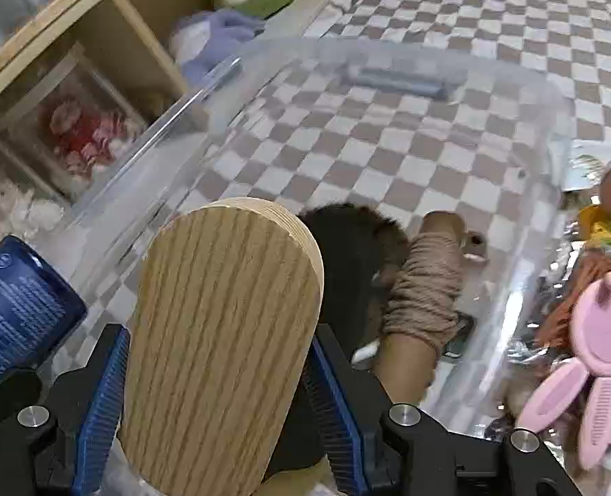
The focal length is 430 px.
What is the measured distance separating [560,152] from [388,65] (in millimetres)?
269

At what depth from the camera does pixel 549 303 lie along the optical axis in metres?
0.30

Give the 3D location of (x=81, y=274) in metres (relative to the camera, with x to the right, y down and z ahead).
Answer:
(-0.295, 0.039, 0.513)

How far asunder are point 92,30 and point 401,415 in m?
0.59

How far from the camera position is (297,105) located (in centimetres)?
59.6

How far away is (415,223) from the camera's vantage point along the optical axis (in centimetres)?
43.4

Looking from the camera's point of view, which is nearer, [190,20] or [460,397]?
[460,397]

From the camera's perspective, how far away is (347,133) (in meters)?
0.54

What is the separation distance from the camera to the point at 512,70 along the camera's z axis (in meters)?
0.23

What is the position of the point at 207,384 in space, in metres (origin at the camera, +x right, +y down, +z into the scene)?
(-0.023, 0.033, 0.098)

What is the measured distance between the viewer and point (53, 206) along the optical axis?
0.52m

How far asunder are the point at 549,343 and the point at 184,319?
0.29m

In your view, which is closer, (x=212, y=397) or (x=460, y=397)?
(x=212, y=397)

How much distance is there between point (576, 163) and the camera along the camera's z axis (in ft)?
1.30

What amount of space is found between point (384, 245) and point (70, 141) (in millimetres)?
483

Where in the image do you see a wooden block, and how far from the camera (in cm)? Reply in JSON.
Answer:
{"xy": [225, 352], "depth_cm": 9.7}

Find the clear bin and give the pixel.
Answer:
[525, 138]

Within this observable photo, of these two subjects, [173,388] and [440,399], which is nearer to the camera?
[173,388]

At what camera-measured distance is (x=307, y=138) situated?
1.809 feet
